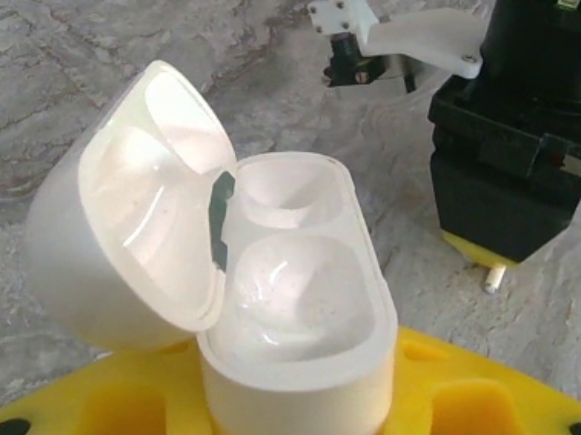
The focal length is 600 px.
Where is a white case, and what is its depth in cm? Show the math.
Pixel: (146, 257)
Edges: (90, 131), (380, 428)
Apparent size = sqrt((380 - 90)^2 + (428 - 131)^2) = 415 px
Real size ≈ 4.3 cm
Depth = focal length * real size / apparent size = 600 * 4.3 / 415 = 6.2 cm
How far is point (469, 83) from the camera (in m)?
0.218
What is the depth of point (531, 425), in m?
0.059
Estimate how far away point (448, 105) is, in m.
0.211
